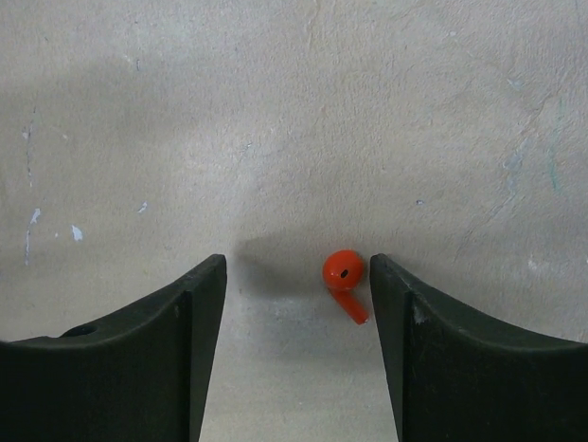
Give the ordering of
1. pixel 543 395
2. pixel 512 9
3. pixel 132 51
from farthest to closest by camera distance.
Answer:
pixel 132 51
pixel 512 9
pixel 543 395

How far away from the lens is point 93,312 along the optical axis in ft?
0.595

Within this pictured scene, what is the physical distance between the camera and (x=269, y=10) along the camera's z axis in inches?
5.42

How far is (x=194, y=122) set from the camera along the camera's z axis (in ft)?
0.498

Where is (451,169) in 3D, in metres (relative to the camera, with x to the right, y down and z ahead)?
(0.059, -0.020, 0.139)

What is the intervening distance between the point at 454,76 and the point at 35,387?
5.67 inches

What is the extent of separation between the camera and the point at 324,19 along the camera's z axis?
0.443 feet

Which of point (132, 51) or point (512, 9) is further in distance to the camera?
point (132, 51)

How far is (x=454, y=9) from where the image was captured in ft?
0.418

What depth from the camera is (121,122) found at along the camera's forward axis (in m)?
0.157

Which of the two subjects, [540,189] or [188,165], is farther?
[188,165]

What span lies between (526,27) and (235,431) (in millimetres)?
211

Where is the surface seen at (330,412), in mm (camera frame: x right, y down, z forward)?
(17, 89, 172)

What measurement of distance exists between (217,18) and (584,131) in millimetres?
141

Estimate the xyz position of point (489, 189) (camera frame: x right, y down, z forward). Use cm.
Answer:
(7.4, -1.2, 13.8)

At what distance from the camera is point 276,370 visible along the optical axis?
17.2cm

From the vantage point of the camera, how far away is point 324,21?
5.33 inches

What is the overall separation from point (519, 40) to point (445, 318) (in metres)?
0.104

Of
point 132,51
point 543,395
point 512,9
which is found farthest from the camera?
point 132,51

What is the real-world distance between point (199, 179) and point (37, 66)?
0.084m

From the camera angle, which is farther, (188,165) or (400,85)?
(188,165)

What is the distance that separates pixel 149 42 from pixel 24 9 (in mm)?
55

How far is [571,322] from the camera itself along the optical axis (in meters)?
0.144
